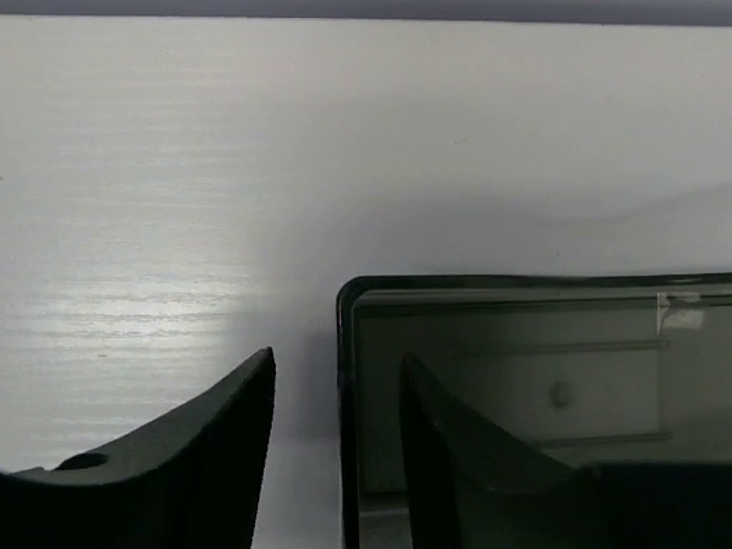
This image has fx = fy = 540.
Prompt: The dark bin seen at (x=566, y=390) closer than 97 mm to the lens?
Response: nope

Prompt: Need depth of the spot at (x=709, y=194) from the camera. Measure in mm.
Response: 192 mm

Prompt: What distance is the spot at (x=698, y=347) from the camera at in mm?
Response: 189 mm

